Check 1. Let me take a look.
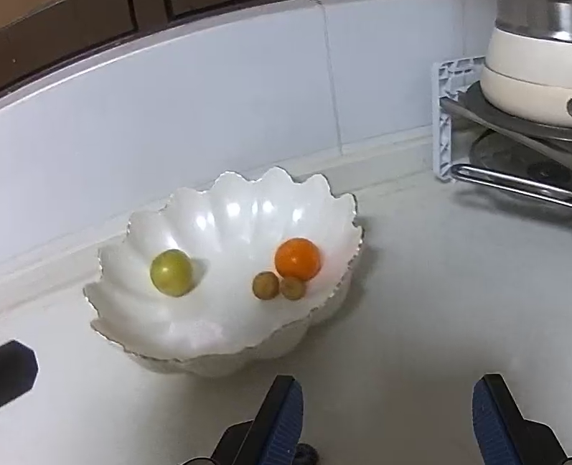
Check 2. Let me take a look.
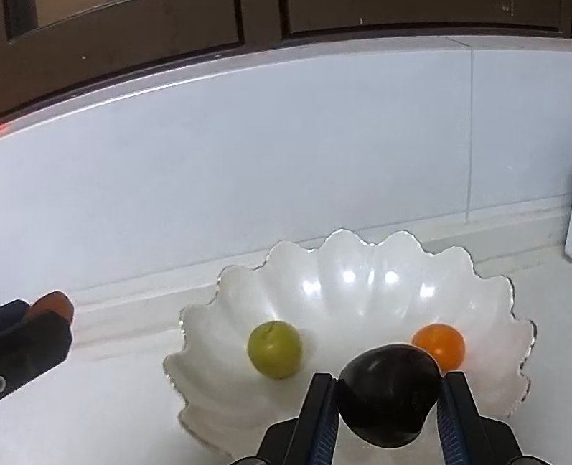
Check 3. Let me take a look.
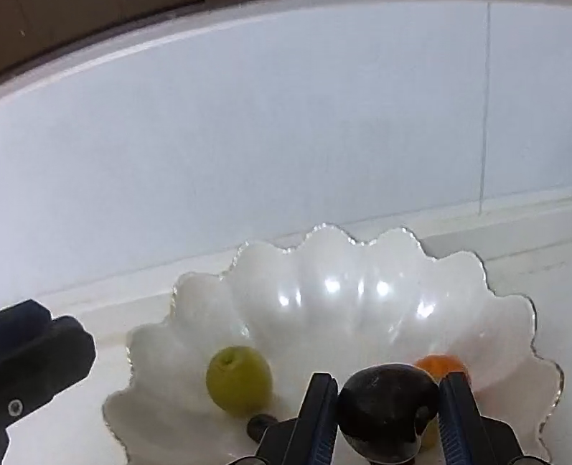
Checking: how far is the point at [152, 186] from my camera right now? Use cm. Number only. 34.9
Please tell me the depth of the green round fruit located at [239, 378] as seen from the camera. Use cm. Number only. 28.5
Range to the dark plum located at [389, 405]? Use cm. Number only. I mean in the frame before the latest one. 10.3
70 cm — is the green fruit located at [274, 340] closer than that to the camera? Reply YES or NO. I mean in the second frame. YES
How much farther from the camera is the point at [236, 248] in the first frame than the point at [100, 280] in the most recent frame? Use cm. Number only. 12.6
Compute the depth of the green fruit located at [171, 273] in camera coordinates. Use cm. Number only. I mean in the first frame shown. 44.7
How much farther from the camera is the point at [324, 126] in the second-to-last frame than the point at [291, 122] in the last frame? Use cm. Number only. 8.0
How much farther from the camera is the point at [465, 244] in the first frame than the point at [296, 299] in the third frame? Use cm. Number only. 8.9
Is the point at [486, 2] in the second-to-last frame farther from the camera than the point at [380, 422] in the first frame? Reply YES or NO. YES
